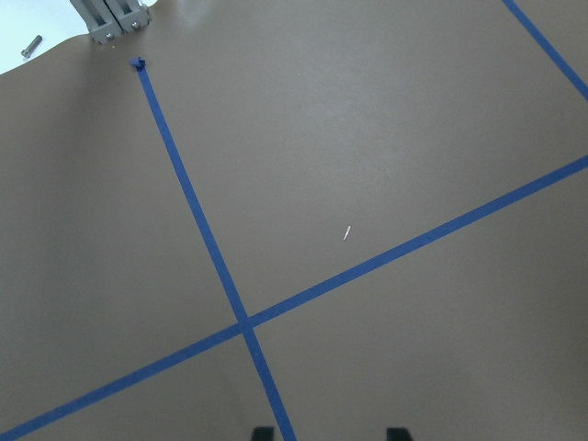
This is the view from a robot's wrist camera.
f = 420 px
depth reading for the spot at pixel (x=126, y=207) = 435 mm
camera-to-spot at pixel (x=440, y=163) distance = 409 mm
sensor-to-spot at pixel (x=544, y=193) distance = 388 mm
excess range of the spot at pixel (x=14, y=222) relative to the spot at pixel (x=55, y=416) = 69 mm
Euclidean the spot at pixel (x=193, y=165)–the spot at pixel (x=14, y=222) = 198 mm
the spot at pixel (x=414, y=147) z distance from camera = 418 mm
distance between the spot at pixel (x=414, y=147) and the spot at pixel (x=544, y=193) = 123 mm
